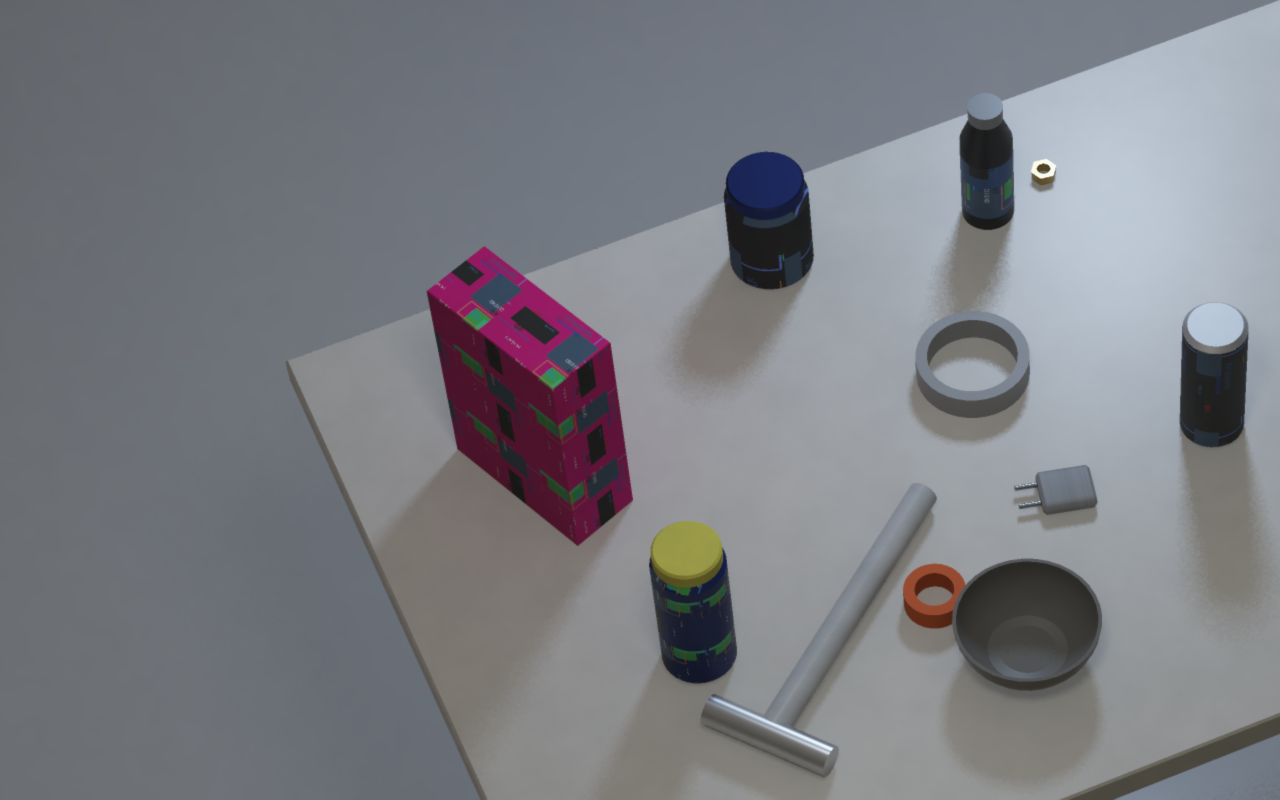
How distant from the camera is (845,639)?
11.172 ft

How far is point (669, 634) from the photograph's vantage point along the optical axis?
132.32 inches

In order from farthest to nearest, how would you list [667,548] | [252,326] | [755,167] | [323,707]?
[252,326], [323,707], [755,167], [667,548]

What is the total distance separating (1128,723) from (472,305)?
2.023 feet

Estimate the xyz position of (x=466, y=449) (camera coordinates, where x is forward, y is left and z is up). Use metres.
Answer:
(3.559, 0.145, -0.041)

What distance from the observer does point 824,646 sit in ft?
11.128

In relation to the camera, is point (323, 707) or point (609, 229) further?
point (609, 229)

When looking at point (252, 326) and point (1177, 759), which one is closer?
point (1177, 759)

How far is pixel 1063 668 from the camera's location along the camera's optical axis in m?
3.381

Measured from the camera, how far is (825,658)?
3.388 m

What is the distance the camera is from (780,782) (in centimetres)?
334.7

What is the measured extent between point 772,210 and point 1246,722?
595 mm

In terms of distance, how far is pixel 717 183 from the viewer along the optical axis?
15.662ft

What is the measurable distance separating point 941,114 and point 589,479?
1458 millimetres

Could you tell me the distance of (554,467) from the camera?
3434 mm

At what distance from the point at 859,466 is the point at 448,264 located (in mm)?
1285

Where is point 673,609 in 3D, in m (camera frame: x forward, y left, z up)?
(3.327, -0.026, -0.164)

